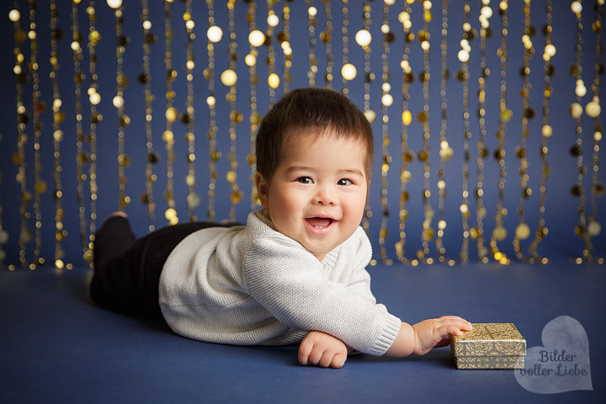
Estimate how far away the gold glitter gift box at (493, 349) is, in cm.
115.8
